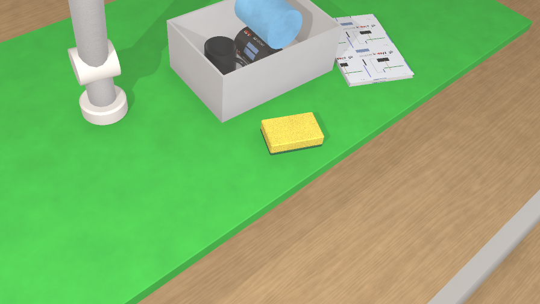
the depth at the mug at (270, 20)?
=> roughly 1006 mm
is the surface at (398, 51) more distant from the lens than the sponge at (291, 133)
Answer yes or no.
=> yes
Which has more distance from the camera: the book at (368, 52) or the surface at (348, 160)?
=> the surface at (348, 160)
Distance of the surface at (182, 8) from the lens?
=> roughly 1255 mm
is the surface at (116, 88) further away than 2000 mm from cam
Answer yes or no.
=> no
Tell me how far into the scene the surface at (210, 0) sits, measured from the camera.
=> roughly 1287 mm
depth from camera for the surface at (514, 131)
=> roughly 2068 mm
